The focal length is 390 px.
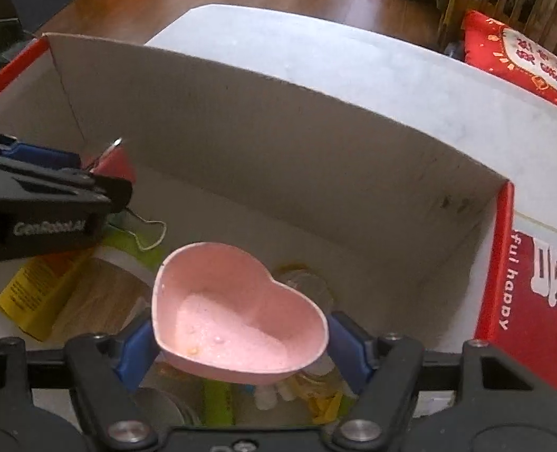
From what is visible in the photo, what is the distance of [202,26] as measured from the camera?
0.386 metres

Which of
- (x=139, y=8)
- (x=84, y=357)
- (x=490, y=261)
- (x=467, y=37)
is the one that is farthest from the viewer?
(x=139, y=8)

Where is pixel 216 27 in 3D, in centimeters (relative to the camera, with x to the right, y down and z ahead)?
(-6.4, -21.7, 38.5)

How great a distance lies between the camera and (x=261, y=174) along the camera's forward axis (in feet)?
0.762

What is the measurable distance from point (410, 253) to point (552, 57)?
0.996m

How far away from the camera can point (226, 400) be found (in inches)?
7.57

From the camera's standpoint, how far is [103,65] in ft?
0.684

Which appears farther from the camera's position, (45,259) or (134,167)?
(134,167)

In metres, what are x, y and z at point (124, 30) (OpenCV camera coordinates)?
(-0.730, -0.956, 1.632)

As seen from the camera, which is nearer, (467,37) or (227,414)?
(227,414)

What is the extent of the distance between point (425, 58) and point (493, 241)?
30.6 centimetres

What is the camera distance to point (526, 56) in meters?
0.760

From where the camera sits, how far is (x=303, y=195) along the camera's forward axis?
230 mm

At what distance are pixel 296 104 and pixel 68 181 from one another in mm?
109

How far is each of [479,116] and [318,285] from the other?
24.7cm

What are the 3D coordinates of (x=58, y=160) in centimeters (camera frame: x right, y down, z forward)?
(-11.4, -3.5, 18.0)

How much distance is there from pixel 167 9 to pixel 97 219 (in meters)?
2.016

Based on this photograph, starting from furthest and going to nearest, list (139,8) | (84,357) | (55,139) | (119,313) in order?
(139,8)
(55,139)
(119,313)
(84,357)

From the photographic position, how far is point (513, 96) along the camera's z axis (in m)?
0.362

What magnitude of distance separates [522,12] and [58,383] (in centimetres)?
183.6

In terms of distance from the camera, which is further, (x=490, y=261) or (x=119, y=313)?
(x=119, y=313)

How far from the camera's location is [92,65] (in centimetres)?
21.1

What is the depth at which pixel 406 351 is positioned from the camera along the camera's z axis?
9.2 cm
